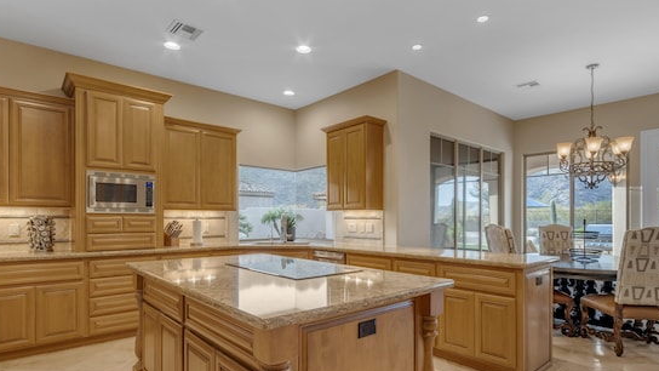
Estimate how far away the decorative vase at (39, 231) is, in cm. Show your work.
Edge pixels: (41, 214), (41, 251)
Real size ≈ 36.2 cm
Apparent size = 251 - 214 = 37 px
Focal length ≈ 370 px
Depth = focal length * real size / apparent size = 370 * 36.2 / 37 = 362.0 cm
